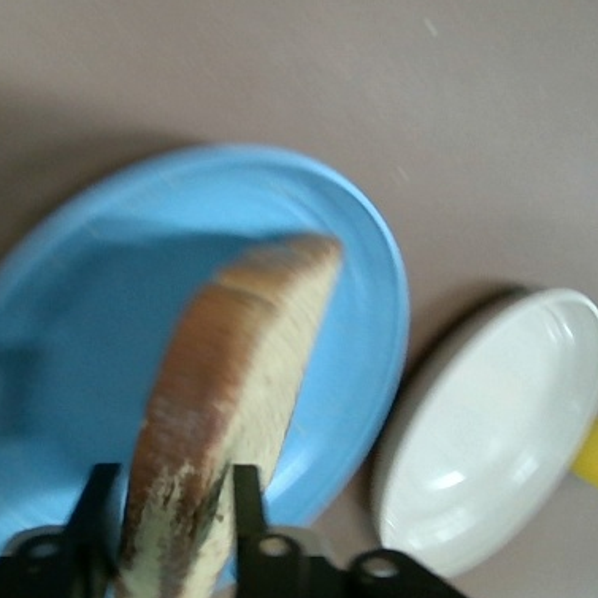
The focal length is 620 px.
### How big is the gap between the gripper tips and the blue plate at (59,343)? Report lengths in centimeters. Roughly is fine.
Approximately 8cm.

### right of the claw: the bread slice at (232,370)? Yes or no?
Yes

